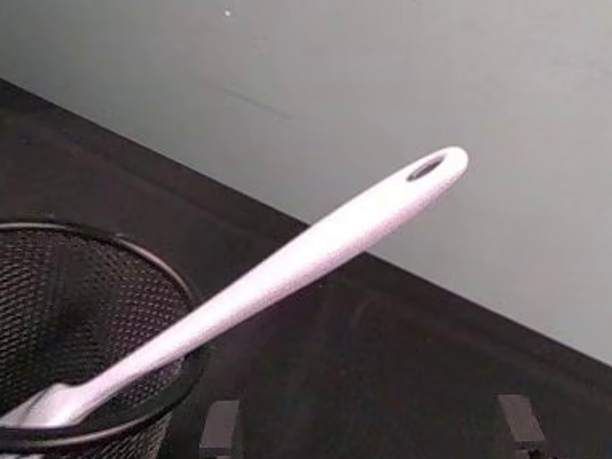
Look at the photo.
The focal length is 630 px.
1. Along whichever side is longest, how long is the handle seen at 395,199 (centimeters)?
12.4 centimetres
